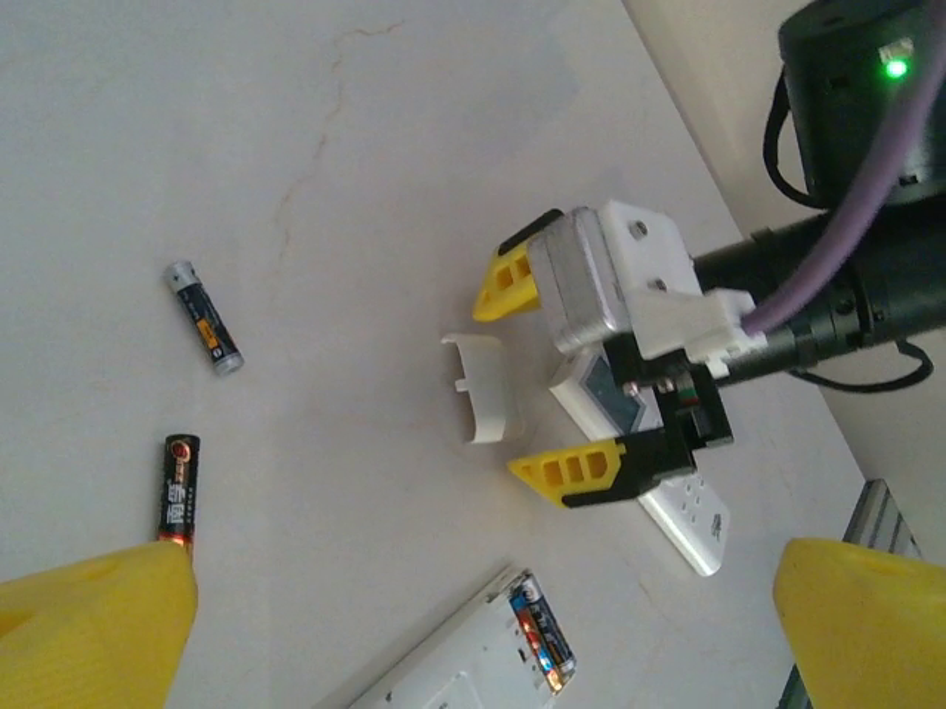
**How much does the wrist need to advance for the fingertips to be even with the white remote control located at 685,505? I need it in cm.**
About 20.2 centimetres.

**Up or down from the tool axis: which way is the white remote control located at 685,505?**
Move the gripper down.

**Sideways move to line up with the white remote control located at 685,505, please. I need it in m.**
Close to 0.122 metres to the right.

